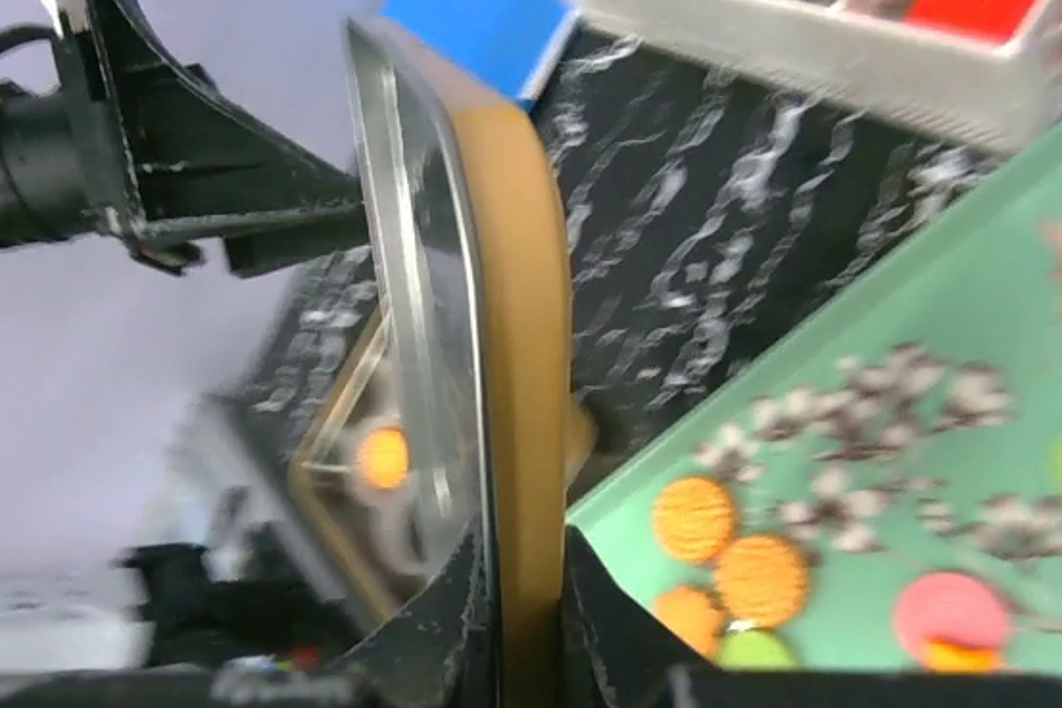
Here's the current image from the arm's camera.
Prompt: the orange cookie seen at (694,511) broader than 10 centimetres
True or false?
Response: false

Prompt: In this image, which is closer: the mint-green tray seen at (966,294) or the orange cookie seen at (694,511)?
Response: The mint-green tray.

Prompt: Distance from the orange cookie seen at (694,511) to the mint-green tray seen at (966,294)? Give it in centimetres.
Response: I get 17.3 centimetres.

